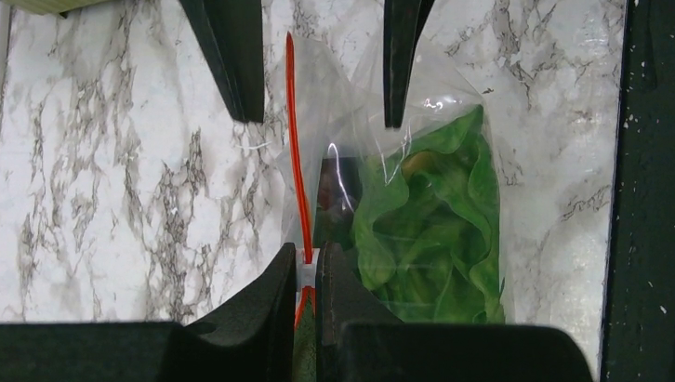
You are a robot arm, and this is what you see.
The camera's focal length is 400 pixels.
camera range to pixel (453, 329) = 3.3 cm
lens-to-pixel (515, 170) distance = 32.3 cm
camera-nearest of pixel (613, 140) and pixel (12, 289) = pixel (613, 140)
